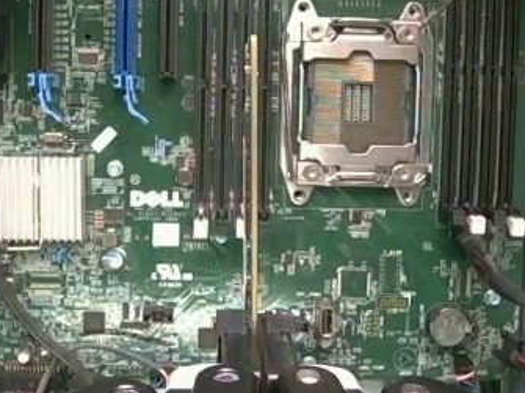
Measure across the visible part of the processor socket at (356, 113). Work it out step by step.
True size ≈ 8.5 cm
Endpoints: (355, 186), (358, 17)
Size in pixels = sqrt((358 - 355)^2 + (186 - 17)^2) = 169 px
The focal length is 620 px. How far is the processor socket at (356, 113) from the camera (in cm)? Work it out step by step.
Depth = focal length * true size / size in pixels = 620 * 8.5 / 169 = 31.2 cm
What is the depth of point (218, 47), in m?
0.308
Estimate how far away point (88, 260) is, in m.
0.313
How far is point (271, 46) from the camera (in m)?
0.310
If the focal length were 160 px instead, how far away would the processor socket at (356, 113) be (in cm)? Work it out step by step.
Depth = focal length * true size / size in pixels = 160 * 8.5 / 169 = 8.0 cm
